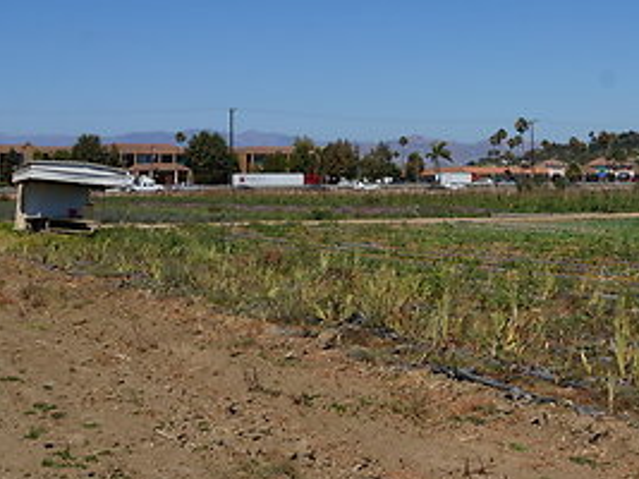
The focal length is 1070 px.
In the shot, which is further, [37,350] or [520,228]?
[520,228]

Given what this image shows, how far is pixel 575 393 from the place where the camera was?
31.5 ft

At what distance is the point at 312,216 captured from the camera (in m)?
50.2

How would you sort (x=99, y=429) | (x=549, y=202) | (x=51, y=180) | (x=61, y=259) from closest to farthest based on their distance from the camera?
(x=99, y=429) < (x=61, y=259) < (x=51, y=180) < (x=549, y=202)

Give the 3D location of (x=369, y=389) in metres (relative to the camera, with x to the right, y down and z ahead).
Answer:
(0.49, 1.41, 10.21)

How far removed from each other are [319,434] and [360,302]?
234 inches

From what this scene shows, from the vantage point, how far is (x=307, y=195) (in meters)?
78.5

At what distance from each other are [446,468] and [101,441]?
9.03 feet

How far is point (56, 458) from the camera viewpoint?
8076mm

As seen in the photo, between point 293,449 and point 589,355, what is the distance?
14.6 ft

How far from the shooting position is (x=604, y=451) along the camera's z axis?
25.3 feet

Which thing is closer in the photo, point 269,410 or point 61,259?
point 269,410

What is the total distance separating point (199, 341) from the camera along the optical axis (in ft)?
43.6

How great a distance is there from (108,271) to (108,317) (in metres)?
6.40

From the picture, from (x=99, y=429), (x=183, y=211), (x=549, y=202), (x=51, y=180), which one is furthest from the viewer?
(x=549, y=202)

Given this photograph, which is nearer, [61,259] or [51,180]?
[61,259]

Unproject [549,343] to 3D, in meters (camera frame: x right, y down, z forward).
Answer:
(2.65, 1.21, 12.19)

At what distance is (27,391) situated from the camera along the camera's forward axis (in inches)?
415

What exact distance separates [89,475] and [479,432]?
9.56 feet

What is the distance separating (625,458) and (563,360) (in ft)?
11.8

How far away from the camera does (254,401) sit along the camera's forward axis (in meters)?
9.88

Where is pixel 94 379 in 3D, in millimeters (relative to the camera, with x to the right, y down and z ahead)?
(-2198, 1381, 11122)

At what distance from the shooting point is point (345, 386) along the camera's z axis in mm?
10402
